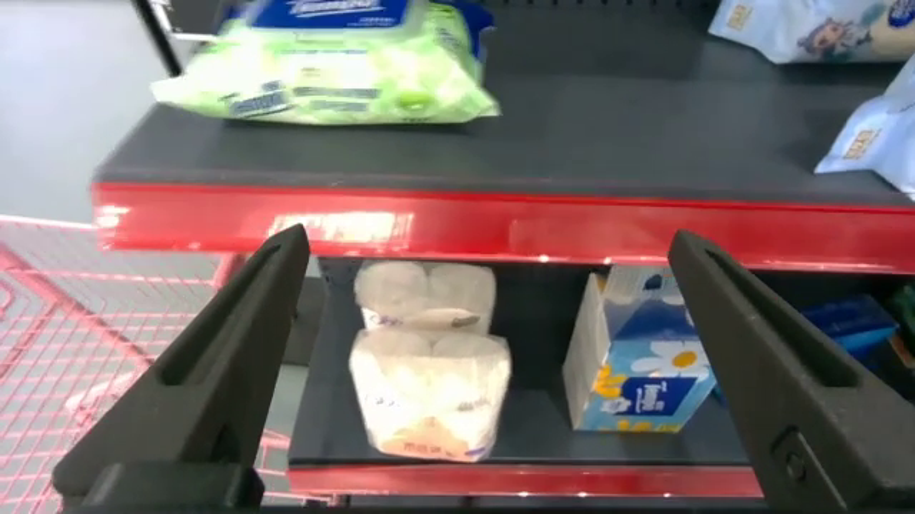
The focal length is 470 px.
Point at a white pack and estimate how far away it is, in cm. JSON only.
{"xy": [431, 376], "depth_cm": 46.9}
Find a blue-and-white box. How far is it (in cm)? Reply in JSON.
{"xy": [636, 370], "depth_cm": 48.6}
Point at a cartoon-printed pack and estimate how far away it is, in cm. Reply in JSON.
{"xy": [802, 30], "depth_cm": 34.3}
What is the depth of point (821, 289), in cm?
56.3
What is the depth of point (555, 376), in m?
0.637
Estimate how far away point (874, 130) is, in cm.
25.6
